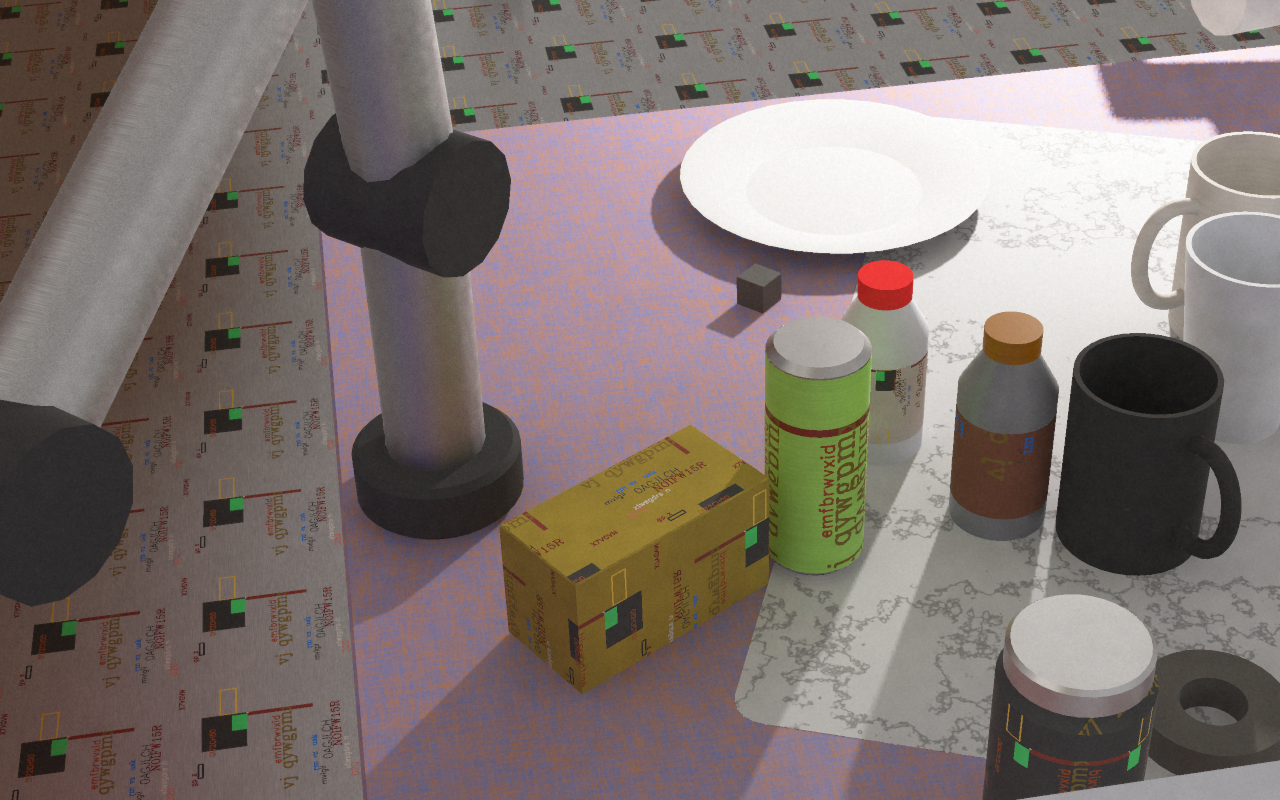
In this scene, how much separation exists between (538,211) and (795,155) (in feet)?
0.618

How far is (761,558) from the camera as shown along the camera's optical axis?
1.058 meters

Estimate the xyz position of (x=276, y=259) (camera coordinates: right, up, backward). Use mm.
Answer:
(-556, 215, -3128)

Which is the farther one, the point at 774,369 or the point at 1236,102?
the point at 1236,102

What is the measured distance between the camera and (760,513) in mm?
1040

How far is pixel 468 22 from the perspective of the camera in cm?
378.0

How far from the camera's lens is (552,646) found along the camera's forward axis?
1.015m

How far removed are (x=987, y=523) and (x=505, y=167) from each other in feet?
1.044

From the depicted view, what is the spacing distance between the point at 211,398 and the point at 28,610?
0.458 m

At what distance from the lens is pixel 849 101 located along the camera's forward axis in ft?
4.814

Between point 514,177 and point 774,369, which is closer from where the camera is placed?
point 774,369

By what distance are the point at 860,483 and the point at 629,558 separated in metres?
0.140

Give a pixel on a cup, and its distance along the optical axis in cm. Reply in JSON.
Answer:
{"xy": [1238, 317], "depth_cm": 110.2}

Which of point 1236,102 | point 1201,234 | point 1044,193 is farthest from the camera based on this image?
point 1236,102

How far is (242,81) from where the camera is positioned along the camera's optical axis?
82.7 centimetres

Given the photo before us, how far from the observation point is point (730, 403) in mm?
1205

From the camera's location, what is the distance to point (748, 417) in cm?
119.3

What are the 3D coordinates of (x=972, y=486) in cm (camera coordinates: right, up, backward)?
(17.6, -4.6, -108.3)
